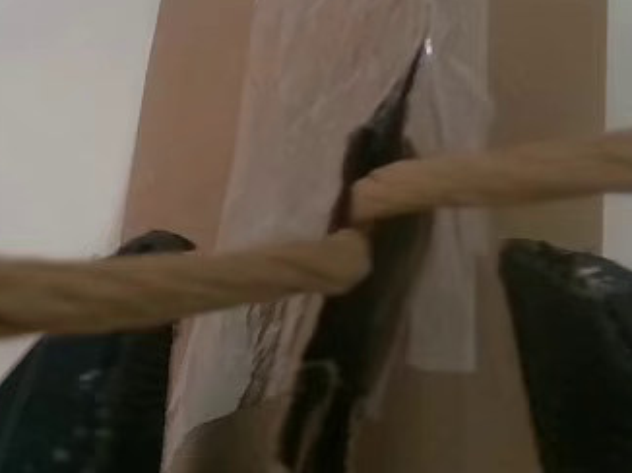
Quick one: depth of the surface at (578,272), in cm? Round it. ~8 cm
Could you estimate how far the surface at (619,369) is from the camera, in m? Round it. ~0.07 m
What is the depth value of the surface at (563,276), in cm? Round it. ~8 cm
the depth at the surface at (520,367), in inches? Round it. ~3 in
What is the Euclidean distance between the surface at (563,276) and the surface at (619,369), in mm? ~15 mm
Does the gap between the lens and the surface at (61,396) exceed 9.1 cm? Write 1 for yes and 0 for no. 0
